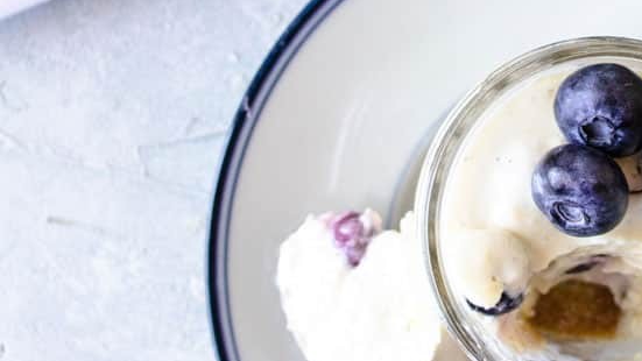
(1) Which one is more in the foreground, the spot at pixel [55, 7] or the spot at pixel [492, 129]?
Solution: the spot at pixel [492, 129]
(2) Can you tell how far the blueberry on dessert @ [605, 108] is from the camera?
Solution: 36.5 centimetres
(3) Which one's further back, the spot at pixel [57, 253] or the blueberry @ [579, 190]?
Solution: the spot at pixel [57, 253]
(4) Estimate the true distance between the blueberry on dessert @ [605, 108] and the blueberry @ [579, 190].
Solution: 1.6 centimetres
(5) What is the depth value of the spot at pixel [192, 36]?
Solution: 45.1 centimetres
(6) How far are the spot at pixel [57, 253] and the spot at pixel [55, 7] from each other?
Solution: 5.5 centimetres
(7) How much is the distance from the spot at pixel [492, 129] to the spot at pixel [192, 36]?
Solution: 9.4 centimetres
